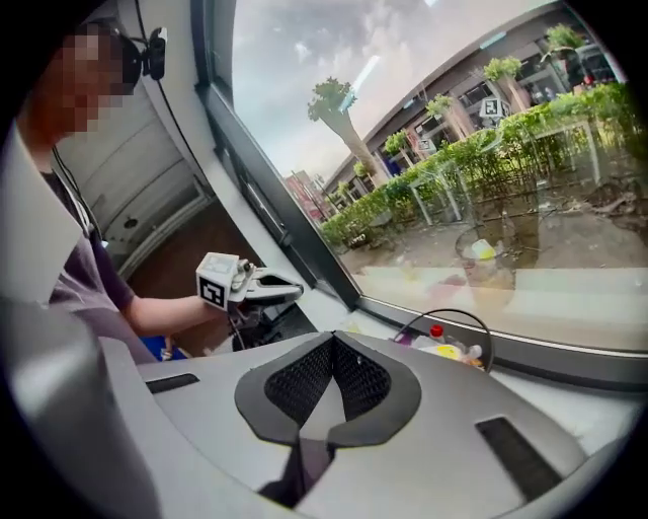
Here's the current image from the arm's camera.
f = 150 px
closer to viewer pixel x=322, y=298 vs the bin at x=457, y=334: bin at x=457, y=334
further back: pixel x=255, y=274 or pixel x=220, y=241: pixel x=220, y=241
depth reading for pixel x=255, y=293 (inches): 10.5
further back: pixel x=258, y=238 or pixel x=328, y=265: pixel x=258, y=238
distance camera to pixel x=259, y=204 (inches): 53.1
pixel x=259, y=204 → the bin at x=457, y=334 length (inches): 64.3
